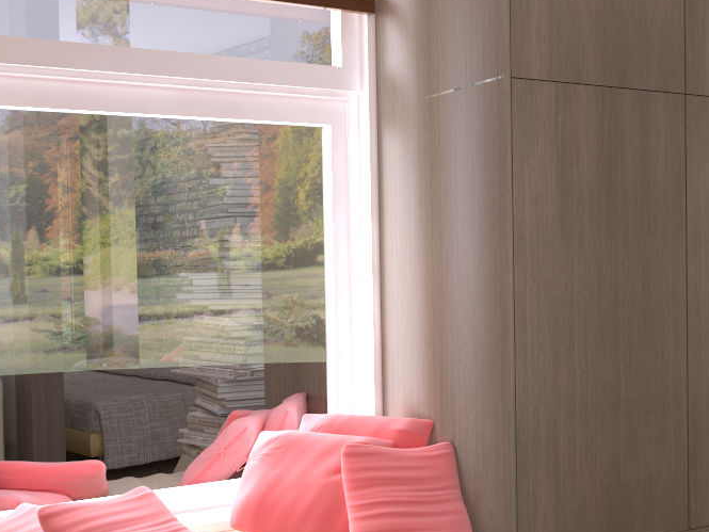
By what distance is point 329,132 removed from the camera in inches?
122

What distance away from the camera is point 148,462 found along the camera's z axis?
2758mm

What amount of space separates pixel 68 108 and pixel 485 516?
163 cm

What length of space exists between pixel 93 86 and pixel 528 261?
51.6 inches

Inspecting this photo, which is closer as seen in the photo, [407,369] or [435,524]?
[435,524]

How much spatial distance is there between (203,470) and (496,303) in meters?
1.03

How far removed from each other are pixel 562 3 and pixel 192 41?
3.45 ft

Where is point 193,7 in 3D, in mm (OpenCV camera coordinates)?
(-476, -761, 2791)

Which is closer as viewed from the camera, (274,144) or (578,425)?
(578,425)

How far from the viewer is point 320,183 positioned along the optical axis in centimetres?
309

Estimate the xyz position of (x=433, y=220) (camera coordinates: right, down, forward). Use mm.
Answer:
(231, -134, 2823)

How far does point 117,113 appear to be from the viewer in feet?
8.92

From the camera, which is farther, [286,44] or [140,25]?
[286,44]

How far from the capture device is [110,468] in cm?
270

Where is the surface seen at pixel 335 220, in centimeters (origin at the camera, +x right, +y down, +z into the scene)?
(-6, -15, 309)

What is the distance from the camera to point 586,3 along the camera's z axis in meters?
2.72

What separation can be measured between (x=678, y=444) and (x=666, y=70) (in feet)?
3.65

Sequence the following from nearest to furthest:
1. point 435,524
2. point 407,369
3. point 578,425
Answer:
point 435,524
point 578,425
point 407,369

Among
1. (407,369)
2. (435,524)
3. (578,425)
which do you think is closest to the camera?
(435,524)

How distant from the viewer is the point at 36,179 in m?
2.59

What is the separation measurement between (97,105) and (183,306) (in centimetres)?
64

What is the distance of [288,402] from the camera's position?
3.02 m

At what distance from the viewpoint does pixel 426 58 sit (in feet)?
9.31
